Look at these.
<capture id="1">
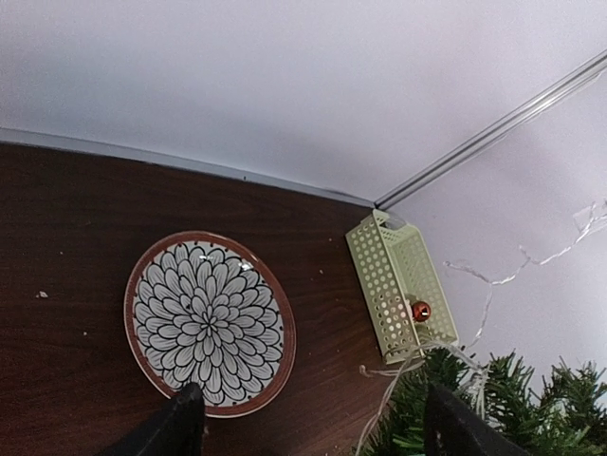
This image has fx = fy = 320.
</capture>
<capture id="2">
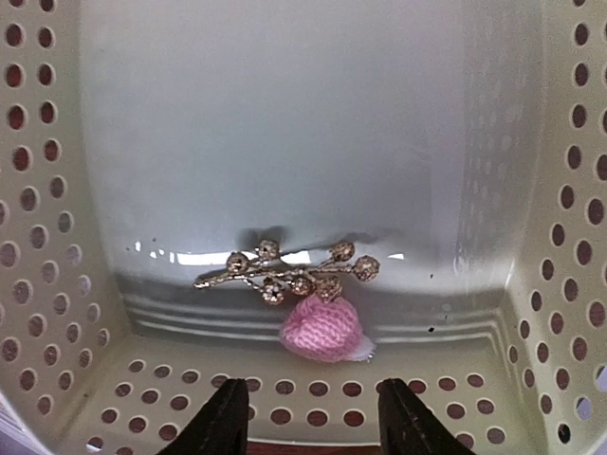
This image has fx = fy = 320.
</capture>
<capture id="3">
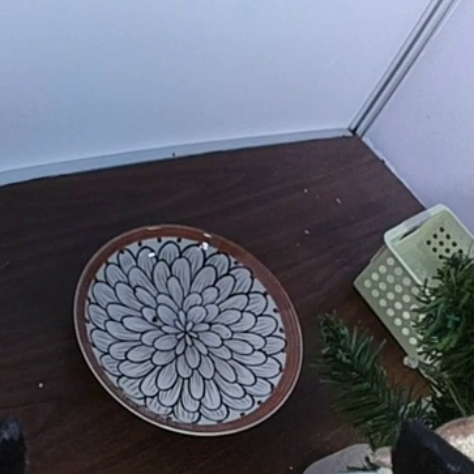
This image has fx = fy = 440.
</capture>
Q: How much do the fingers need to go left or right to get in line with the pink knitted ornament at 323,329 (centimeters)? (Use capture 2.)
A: Right by 0.4 centimetres.
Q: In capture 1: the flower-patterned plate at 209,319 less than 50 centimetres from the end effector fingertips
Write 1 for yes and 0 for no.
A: 1
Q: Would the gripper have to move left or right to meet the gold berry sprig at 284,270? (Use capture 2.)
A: Left.
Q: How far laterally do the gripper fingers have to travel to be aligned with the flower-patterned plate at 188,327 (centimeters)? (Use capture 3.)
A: Left by 1.9 centimetres.
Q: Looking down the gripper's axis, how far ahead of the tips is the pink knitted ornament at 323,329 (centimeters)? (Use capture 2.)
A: 2.8 centimetres.
